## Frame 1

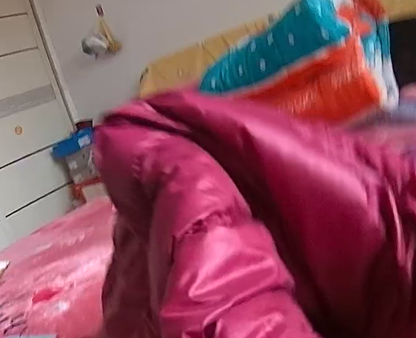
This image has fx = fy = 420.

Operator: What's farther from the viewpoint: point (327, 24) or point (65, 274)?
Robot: point (327, 24)
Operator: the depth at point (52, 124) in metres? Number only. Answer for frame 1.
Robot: 2.62
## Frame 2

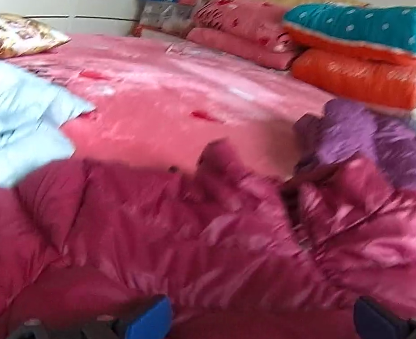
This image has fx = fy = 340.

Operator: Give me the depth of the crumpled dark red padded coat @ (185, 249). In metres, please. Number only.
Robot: 0.20
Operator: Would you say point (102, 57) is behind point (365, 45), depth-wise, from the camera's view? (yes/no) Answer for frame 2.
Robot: No.
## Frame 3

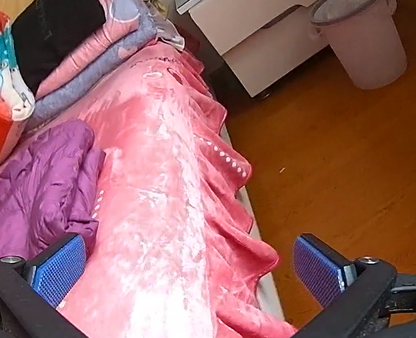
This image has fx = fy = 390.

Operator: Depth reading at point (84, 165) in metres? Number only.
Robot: 0.37
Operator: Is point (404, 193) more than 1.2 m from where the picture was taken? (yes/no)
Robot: No.
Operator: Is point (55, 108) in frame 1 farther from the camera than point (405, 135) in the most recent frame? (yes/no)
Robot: Yes.
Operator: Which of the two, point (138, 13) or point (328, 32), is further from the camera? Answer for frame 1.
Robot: point (138, 13)
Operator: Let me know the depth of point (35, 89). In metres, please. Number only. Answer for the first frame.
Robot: 2.56
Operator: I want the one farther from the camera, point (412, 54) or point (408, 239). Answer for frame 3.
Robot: point (412, 54)
